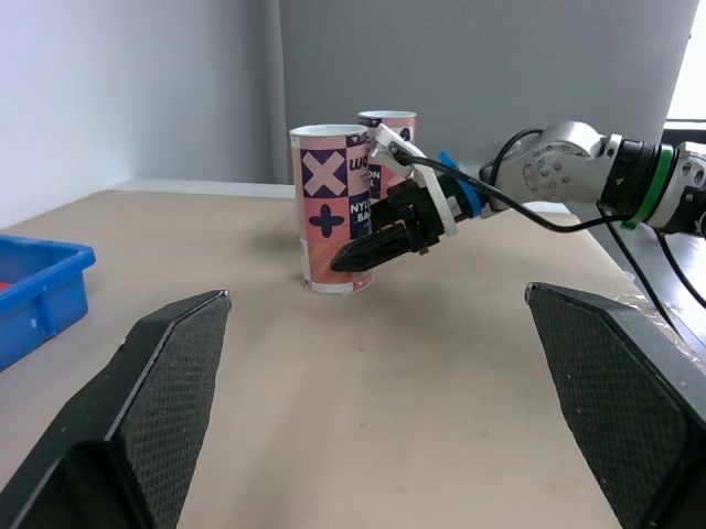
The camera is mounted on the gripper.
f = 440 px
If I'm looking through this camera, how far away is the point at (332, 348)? 33.2 centimetres.
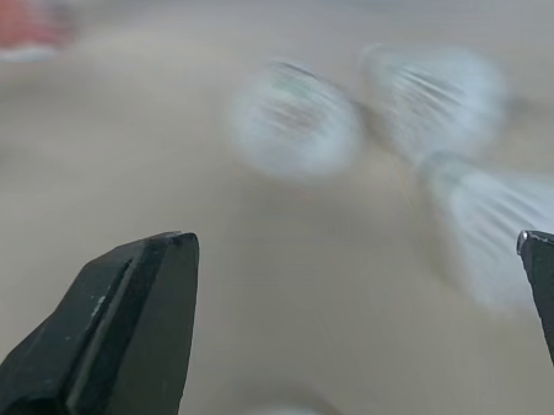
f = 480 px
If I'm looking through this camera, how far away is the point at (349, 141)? 26.6 centimetres.
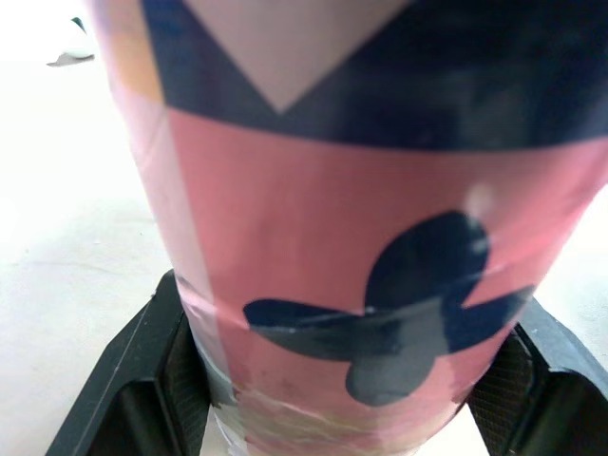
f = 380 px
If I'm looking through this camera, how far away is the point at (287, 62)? 3.6 centimetres.
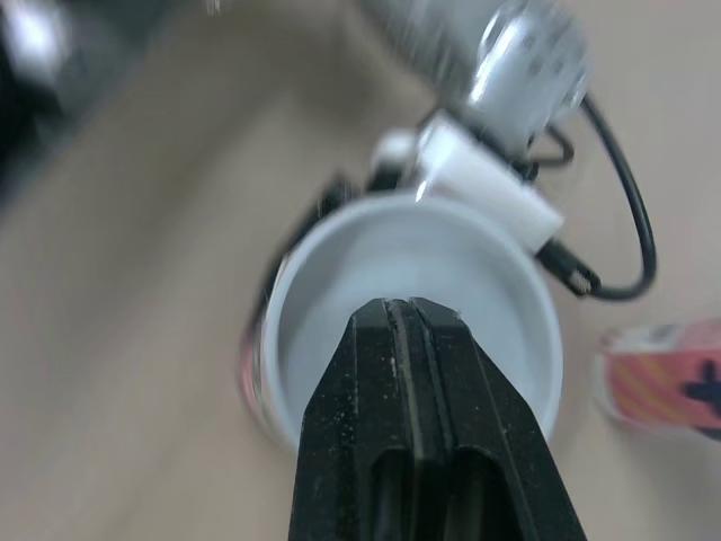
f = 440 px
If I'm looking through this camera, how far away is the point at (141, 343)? 20.9 centimetres.
